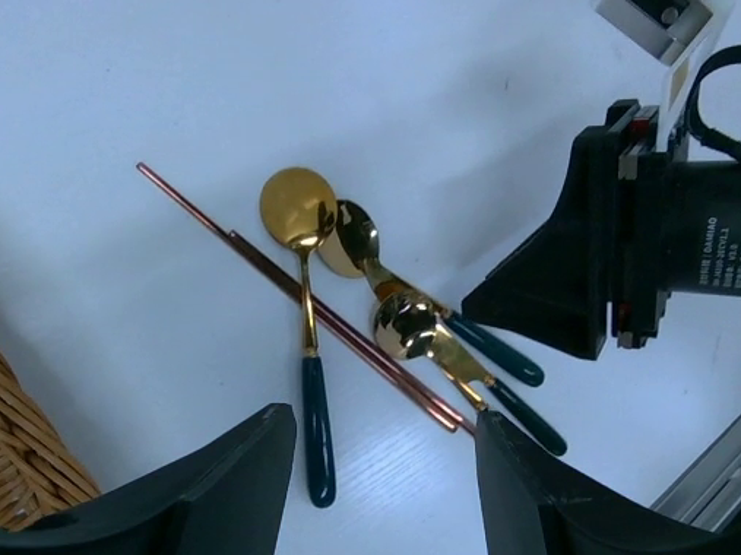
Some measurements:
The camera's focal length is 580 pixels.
Would you need to subtract from the teal handle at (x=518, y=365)'s x-coordinate to reach the centre's x? yes
Does the teal handle fall inside the left half of the frame? no
